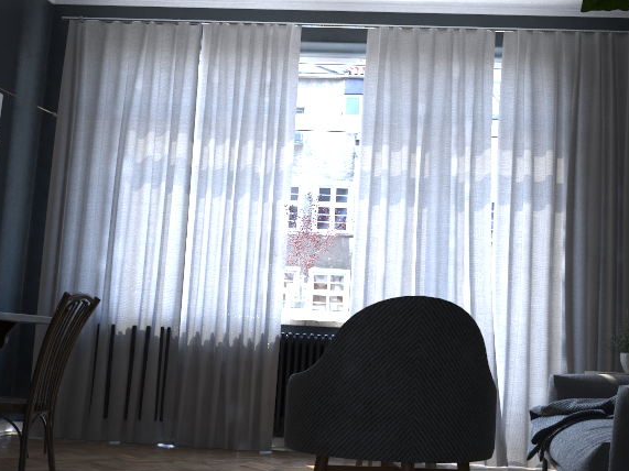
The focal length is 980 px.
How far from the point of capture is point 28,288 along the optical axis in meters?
6.71

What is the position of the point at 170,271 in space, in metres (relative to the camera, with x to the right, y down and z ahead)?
(-0.93, 0.23, 6.44)

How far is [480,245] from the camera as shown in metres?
6.08

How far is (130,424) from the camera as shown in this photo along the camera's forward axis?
248 inches

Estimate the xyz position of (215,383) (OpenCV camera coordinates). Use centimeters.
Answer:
(-62, 93, 622)

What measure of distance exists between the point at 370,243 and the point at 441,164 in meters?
0.68

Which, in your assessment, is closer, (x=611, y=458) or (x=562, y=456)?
(x=611, y=458)

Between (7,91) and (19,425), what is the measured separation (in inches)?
85.8

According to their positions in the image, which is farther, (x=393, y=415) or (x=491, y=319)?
(x=491, y=319)

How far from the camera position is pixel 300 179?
675 centimetres

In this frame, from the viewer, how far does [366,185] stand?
628 centimetres

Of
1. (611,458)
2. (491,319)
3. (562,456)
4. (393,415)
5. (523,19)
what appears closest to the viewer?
(393,415)

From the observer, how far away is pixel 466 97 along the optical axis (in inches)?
247

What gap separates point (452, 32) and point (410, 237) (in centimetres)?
137

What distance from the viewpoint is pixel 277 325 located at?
626 centimetres

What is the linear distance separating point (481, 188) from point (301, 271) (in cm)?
131

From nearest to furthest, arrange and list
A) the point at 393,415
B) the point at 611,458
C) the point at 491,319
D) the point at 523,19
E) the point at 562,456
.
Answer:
1. the point at 393,415
2. the point at 611,458
3. the point at 562,456
4. the point at 491,319
5. the point at 523,19

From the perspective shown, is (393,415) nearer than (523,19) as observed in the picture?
Yes

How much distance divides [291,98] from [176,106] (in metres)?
0.76

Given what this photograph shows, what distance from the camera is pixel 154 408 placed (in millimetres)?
6300

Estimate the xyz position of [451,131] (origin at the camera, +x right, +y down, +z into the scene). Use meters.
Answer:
(0.88, -0.67, 6.20)

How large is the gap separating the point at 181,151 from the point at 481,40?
211 centimetres

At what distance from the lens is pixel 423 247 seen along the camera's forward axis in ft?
20.1
